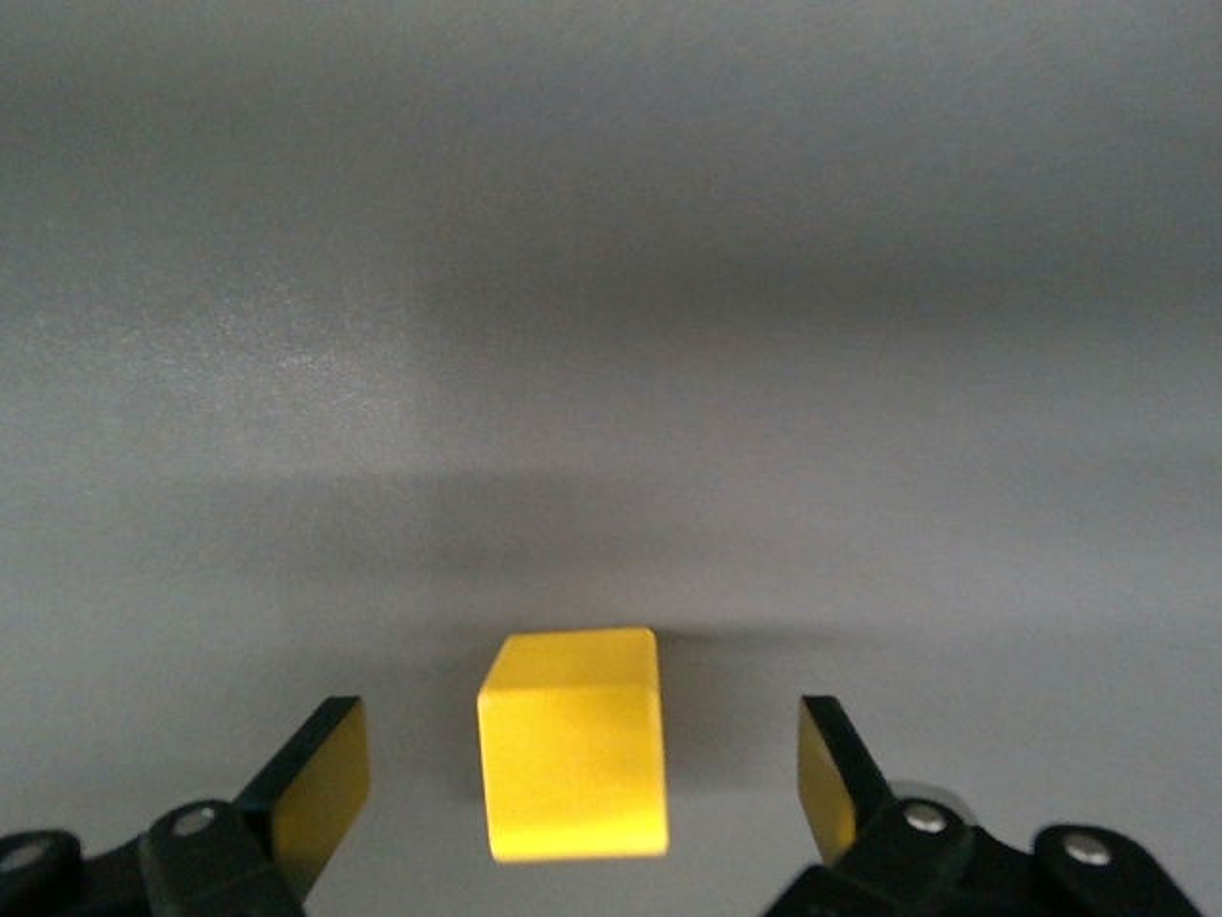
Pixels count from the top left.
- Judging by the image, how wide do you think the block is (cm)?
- 4.9 centimeters
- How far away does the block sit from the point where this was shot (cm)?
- 19.6 centimeters
